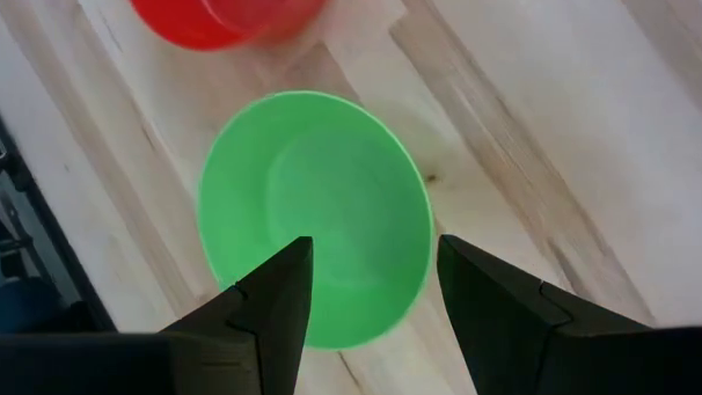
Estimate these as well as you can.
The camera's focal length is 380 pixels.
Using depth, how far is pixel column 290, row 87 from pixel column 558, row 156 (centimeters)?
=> About 14.0 cm.
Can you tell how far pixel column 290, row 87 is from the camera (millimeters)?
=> About 210 mm.
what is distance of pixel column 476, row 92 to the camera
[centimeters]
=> About 17.4 cm.
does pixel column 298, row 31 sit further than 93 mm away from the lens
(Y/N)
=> Y.
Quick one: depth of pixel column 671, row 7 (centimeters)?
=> About 14.3 cm.
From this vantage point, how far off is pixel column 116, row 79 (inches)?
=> About 10.2 in.
